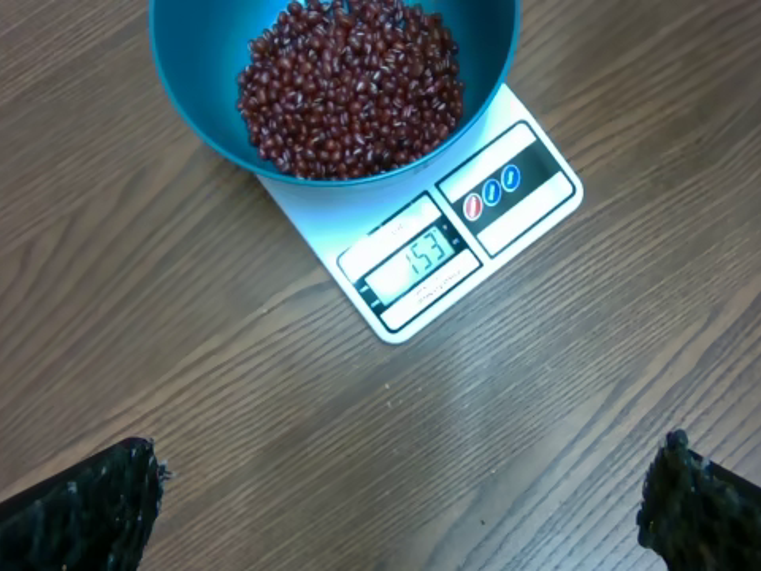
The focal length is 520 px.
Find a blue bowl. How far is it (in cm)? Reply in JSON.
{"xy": [203, 30], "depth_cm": 26.1}
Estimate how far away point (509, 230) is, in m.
0.306
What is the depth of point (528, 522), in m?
0.300
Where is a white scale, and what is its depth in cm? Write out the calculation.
Position in the image: (414, 235)
Edge pixels: (326, 265), (529, 113)
Size in pixels = √((529 - 326)² + (265 - 113)²) = 254 px
Physical size ≈ 15.1 cm
Distance from the camera = focal length · physical size / size in pixels = 520 · 15.1 / 254 = 30.9 cm
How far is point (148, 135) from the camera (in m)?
0.331
